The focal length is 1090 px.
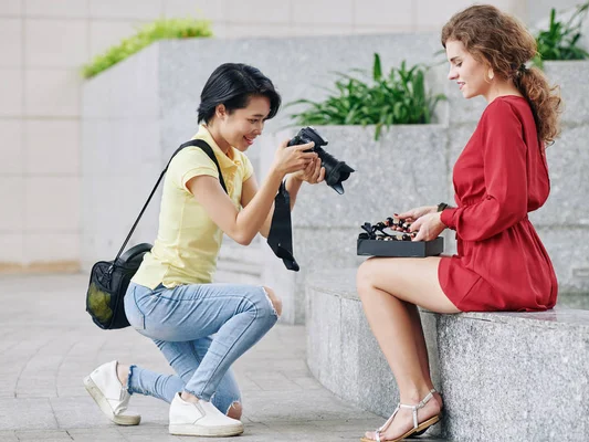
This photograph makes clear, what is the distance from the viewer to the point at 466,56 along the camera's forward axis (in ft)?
12.9

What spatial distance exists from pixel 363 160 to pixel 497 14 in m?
3.90

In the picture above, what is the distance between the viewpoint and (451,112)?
7.81 metres

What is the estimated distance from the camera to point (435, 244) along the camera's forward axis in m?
4.18

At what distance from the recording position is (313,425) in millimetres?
4511

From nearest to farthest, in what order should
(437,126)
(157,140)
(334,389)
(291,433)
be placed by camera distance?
(291,433), (334,389), (437,126), (157,140)

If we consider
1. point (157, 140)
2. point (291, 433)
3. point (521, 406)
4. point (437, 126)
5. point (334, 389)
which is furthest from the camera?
point (157, 140)

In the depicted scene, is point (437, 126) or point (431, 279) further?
point (437, 126)

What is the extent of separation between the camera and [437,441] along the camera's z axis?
13.7 ft

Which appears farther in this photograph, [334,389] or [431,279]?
[334,389]

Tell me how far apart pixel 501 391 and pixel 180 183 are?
4.85 feet

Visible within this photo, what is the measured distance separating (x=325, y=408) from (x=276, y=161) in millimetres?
1344

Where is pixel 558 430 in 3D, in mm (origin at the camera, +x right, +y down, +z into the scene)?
(854, 677, 3506)

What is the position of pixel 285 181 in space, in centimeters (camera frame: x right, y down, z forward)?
(-4, -16, 449)

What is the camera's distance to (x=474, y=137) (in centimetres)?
387

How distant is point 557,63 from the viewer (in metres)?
7.74

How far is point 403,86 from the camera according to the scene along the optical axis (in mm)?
8185

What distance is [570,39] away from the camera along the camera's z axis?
8199 millimetres

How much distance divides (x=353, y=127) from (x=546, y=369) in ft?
14.4

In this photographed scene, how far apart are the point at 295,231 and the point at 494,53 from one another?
415 cm

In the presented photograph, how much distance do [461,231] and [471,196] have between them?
15 cm

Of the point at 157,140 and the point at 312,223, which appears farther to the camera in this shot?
the point at 157,140

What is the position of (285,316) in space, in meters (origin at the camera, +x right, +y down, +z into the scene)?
(-0.07, 0.71, 8.11)
